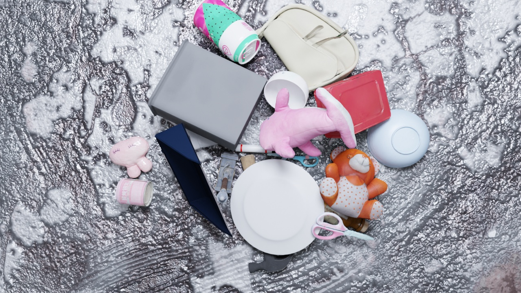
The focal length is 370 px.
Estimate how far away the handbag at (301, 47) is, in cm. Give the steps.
Endpoints: (281, 8), (343, 78)
Physical size ≈ 22.2 cm
Size in the image = √((343 − 281)² + (78 − 8)²) = 94 px
Depth = focal length × physical size / size in the image = 370 × 22.2 / 94 = 87.4 cm
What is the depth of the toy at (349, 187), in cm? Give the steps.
Endpoints: (354, 148), (354, 217)
Physical size ≈ 16.6 cm
Size in the image = 217 − 148 = 69 px
Depth = focal length × physical size / size in the image = 370 × 16.6 / 69 = 89.0 cm
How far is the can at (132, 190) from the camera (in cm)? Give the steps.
Endpoints: (115, 192), (153, 192)
Physical size ≈ 9.8 cm
Size in the image = 153 − 115 = 38 px
Depth = focal length × physical size / size in the image = 370 × 9.8 / 38 = 95.4 cm
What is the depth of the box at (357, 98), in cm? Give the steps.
Endpoints: (327, 91), (380, 71)
Physical size ≈ 13.3 cm
Size in the image = √((380 − 327)² + (91 − 71)²) = 57 px
Depth = focal length × physical size / size in the image = 370 × 13.3 / 57 = 86.3 cm
